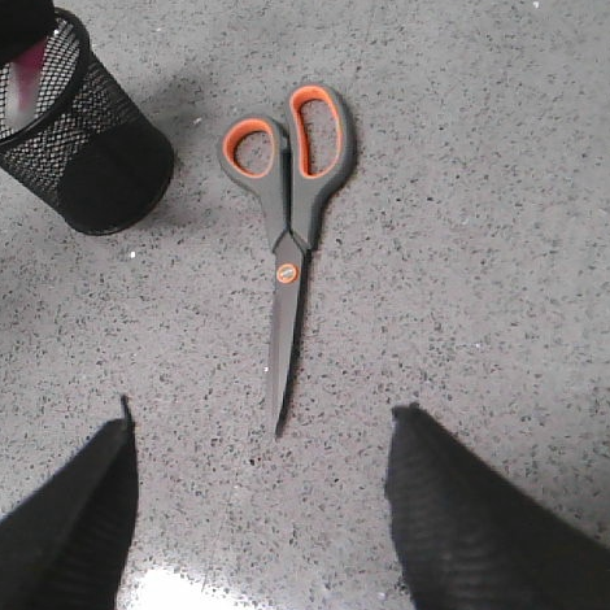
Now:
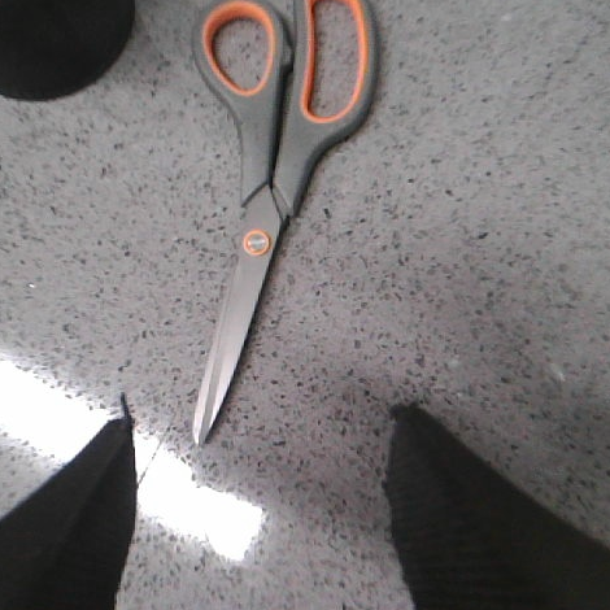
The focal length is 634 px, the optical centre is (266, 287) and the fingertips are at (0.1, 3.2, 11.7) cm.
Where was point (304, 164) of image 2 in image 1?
[311, 208]
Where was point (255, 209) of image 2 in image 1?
[281, 251]
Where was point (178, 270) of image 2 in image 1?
[236, 313]
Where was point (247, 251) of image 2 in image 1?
[280, 280]
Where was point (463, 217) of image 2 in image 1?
[446, 212]
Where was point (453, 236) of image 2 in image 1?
[441, 229]
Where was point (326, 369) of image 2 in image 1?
[363, 355]
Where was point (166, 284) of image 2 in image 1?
[229, 326]
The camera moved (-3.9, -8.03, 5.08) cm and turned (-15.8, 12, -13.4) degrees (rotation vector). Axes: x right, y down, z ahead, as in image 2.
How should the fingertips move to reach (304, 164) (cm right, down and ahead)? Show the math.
Match in image 1: (311, 208)
Lens distortion: small
Without the rotation = (311, 208) rotated by (15.8, -12, 13.4) degrees = (217, 17)
Parallax in y = 17 - 164 = -147 px
Pixels from centre = 17 - 287 = -270 px
Depth = (focal length × move down - pixels from centre × move ahead) / parallax = (634 × (-8.03) - (-270) × 5.08) / (-147) = (-5091.02 - (-1371.6)) / (-147) = -3719.42 / (-147) = 25.3 cm
Right of the camera = (x - centre x) × depth / focal length = (304 - 266) × 25.3 / 634 = 1.5 cm
Down from the camera = (y - centre y) × depth / focal length = (164 - 287) × 25.3 / 634 = -4.9 cm
From the fingertips = (right, down, depth) - fingertips = (1.5, -4.9, 25.3) - (0.1, 3.2, 11.7) = (1.4, -8.1, 13.6) cm
Between the fingers? no
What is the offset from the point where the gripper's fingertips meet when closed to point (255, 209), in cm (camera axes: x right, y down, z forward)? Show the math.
Match in image 1: (281, 251)
Lens distortion: small
Without the rotation = (281, 251) rotated by (15.8, -12, 13.4) degrees = (175, 56)
Parallax in y = 56 - 209 = -153 px
Pixels from centre = 56 - 287 = -231 px
Depth = (focal length × move down - pixels from centre × move ahead) / parallax = (634 × (-8.03) - (-231) × 5.08) / (-153) = (-5091.02 - (-1173.48)) / (-153) = -3917.54 / (-153) = 25.6 cm
Right of the camera = (x - centre x) × depth / focal length = (255 - 266) × 25.6 / 634 = -0.4 cm
Down from the camera = (y - centre y) × depth / focal length = (209 - 287) × 25.6 / 634 = -3.1 cm
From the fingertips = (right, down, depth) - fingertips = (-0.4, -3.1, 25.6) - (0.1, 3.2, 11.7) = (-0.5, -6.3, 13.9) cm
Between the fingers? no
